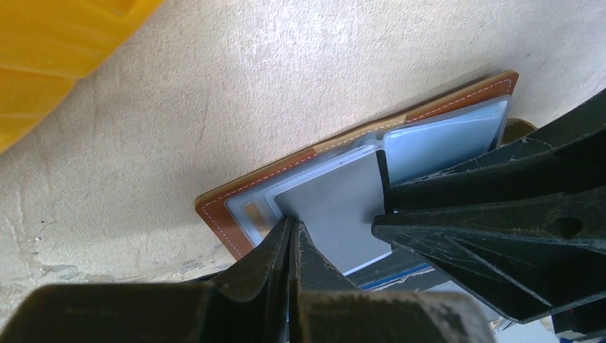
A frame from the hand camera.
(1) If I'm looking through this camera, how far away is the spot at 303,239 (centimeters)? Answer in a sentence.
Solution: Measured from the camera, the spot at 303,239 is 11 cm away.
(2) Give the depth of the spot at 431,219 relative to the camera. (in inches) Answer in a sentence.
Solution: Relative to the camera, the spot at 431,219 sits at a depth of 5 in.
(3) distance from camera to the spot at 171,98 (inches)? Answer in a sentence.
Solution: The range from the camera to the spot at 171,98 is 4 in.
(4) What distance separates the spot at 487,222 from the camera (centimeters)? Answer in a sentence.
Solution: The spot at 487,222 sits 12 cm from the camera.
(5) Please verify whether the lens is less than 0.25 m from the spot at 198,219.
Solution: yes
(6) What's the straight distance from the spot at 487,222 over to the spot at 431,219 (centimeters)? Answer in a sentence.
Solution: The vector from the spot at 487,222 to the spot at 431,219 has a length of 2 cm.
